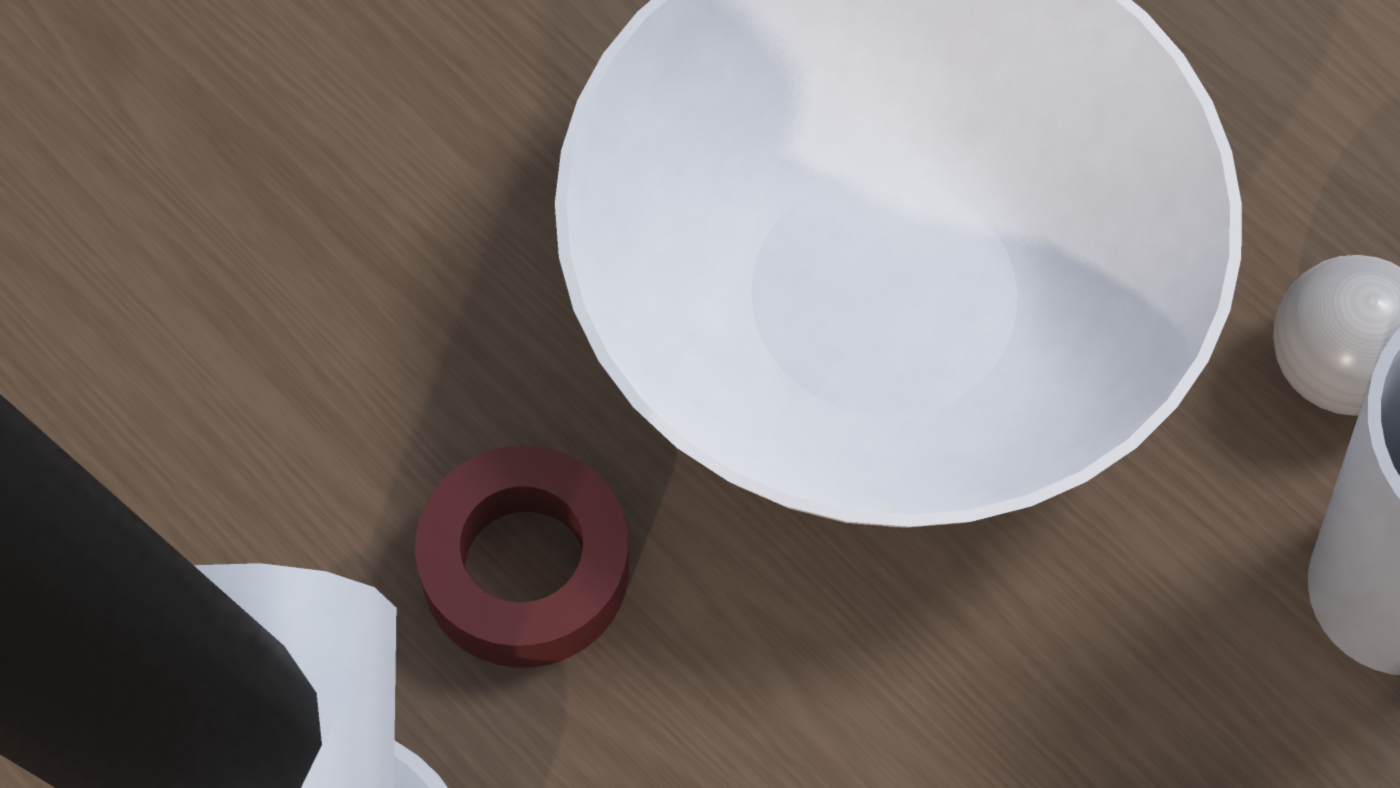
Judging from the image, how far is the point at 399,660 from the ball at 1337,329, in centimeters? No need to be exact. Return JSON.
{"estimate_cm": 26}
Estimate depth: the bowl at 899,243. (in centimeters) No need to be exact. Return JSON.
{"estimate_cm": 76}
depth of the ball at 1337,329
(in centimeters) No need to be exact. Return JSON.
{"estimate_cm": 71}
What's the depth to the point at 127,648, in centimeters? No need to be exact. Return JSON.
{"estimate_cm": 45}
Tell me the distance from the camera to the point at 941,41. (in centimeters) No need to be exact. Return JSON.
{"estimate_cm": 76}
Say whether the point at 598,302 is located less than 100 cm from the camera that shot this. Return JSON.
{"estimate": true}
